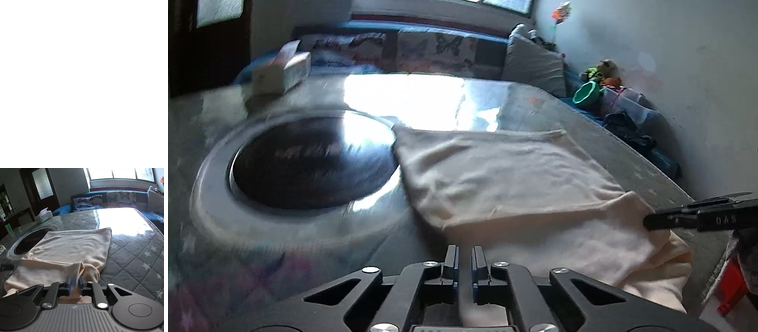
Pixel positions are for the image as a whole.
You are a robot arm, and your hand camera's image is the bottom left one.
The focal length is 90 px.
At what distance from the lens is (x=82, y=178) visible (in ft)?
5.222

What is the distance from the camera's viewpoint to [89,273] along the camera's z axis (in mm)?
160

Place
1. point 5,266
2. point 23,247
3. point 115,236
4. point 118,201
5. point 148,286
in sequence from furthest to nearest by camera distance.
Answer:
point 118,201
point 23,247
point 115,236
point 5,266
point 148,286

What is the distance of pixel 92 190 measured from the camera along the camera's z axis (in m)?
1.953

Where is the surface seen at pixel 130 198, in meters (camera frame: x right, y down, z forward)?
(0.971, -1.004, 1.454)

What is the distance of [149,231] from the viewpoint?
0.296 meters

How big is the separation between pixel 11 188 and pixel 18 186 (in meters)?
0.356

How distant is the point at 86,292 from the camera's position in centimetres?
9.0

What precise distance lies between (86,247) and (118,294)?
0.704ft

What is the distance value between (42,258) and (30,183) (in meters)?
2.834

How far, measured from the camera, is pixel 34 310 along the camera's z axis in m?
0.042

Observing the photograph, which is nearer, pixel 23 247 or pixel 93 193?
pixel 23 247

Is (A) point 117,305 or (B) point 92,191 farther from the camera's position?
(B) point 92,191

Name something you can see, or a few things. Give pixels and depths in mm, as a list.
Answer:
- cream garment [69,250]: 285 mm
- worktop [137,256]: 217 mm
- round dark inset [29,243]: 416 mm
- tissue box [43,216]: 630 mm

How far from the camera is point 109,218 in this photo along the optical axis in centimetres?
44.4

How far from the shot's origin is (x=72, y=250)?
0.279 m

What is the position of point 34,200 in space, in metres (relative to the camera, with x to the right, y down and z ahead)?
(-1.309, -1.440, 2.181)

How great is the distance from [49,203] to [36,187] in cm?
70.0
